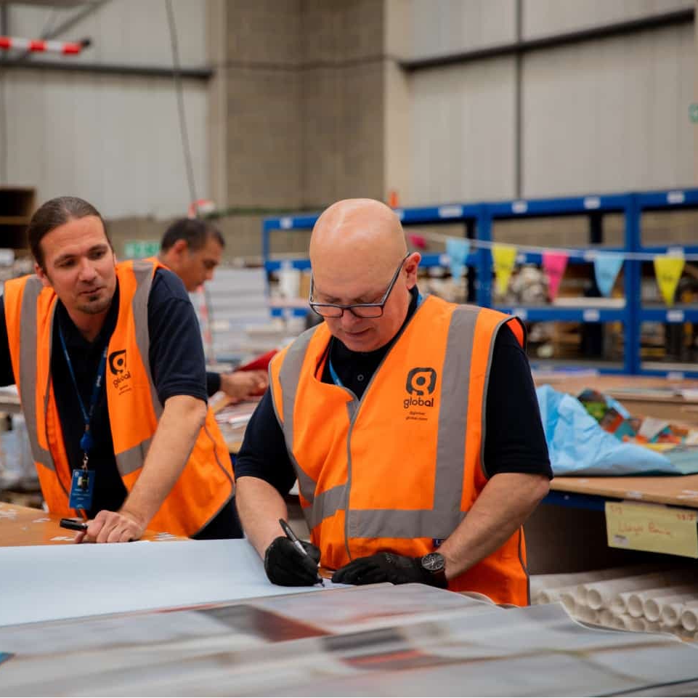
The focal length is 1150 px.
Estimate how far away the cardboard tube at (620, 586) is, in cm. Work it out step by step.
Edges: (578, 599), (681, 575)
Real span ≈ 33.9 cm
Span in the image = sqrt((681 - 578)^2 + (599 - 575)^2) = 106 px
Depth = focal length * real span / span in the image = 1150 * 33.9 / 106 = 367.8 cm
